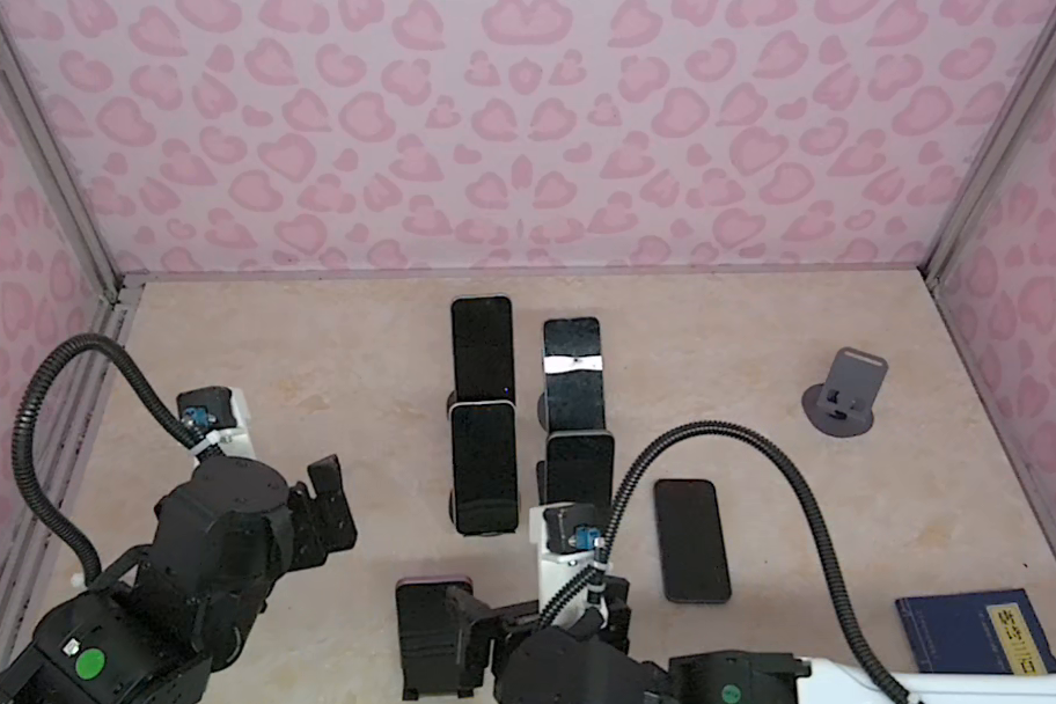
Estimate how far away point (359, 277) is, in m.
1.238
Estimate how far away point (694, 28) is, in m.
0.990
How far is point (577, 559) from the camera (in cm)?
58.9
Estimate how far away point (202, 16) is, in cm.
96.9
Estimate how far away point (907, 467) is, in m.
1.035
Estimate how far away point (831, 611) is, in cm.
51.1
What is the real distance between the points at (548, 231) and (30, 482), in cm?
86.6
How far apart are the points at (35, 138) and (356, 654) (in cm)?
71.4
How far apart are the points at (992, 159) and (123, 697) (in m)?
1.148
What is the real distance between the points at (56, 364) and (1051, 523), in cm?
109.3
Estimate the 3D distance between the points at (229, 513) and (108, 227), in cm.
84.5
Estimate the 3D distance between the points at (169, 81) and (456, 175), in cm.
36.7
